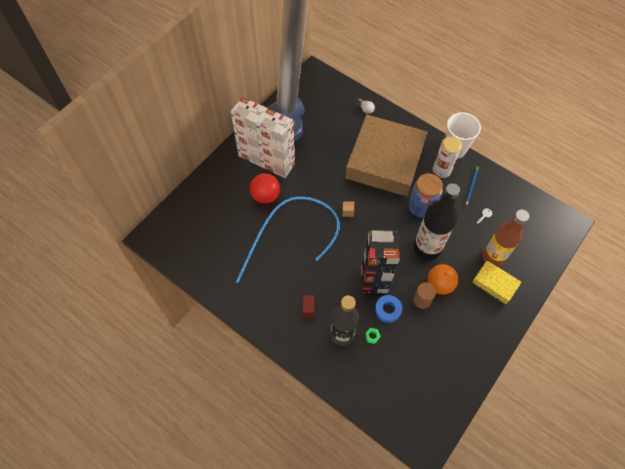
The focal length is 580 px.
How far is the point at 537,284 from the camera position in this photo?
1.51 m

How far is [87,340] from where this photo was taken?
221.6cm

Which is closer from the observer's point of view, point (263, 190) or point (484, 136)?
point (263, 190)

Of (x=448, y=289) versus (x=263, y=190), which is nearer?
(x=448, y=289)

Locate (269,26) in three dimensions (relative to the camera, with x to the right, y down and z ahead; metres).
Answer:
(-0.118, -0.567, 1.580)

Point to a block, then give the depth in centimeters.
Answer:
(309, 306), 143.5 centimeters

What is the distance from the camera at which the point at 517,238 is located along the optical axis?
139.6 centimetres

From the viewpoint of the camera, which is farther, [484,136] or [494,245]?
[484,136]

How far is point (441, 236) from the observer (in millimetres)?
1414

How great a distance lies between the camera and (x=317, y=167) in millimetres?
1665

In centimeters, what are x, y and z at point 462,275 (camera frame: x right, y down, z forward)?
(39.4, 10.6, 152.0)

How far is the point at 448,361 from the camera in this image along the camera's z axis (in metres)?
1.42

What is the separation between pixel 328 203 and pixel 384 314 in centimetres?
35.5

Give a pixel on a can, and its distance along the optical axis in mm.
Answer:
(446, 156), 1558 mm

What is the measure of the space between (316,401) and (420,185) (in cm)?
100.2

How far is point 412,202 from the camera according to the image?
1.56 m

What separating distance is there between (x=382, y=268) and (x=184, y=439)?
1143 millimetres

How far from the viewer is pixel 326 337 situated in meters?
1.44

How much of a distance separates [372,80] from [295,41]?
154.9 cm

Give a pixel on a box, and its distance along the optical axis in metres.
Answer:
[264, 137], 1.520 metres
